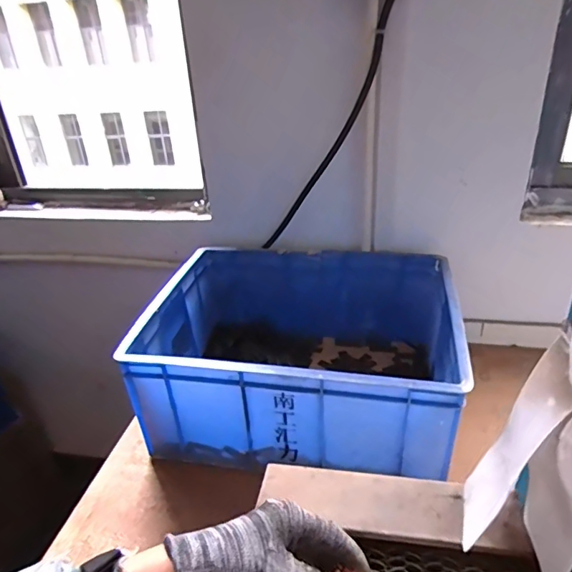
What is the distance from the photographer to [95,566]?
0.303 m

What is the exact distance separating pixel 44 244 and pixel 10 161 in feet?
2.033

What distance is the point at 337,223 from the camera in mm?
1022

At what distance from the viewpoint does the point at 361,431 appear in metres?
0.730

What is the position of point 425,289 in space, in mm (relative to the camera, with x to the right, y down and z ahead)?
(298, 8, 1006)

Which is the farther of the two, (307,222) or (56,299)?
(56,299)

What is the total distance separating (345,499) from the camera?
49.9cm

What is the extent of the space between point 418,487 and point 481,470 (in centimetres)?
7.1

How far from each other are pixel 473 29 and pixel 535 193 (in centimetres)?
35.7

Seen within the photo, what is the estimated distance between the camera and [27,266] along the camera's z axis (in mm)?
1136

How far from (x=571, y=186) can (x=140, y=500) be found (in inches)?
40.41

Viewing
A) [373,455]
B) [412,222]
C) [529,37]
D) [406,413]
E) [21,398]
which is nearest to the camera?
[406,413]

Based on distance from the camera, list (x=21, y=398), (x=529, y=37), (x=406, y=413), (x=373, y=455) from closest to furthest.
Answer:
(x=406, y=413), (x=373, y=455), (x=529, y=37), (x=21, y=398)

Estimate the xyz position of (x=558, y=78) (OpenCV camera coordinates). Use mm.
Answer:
(511, -389, 883)

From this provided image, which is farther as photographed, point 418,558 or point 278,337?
point 278,337

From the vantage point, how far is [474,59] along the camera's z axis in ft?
2.817

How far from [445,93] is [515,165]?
202 millimetres

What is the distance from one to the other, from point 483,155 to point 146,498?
35.03 inches

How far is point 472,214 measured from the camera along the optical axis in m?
0.995

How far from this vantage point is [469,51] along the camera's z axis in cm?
85.1

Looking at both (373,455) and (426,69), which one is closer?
(373,455)

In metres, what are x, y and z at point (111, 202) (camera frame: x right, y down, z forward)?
(-0.430, -0.206, 1.161)

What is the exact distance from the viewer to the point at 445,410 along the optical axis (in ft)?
2.179
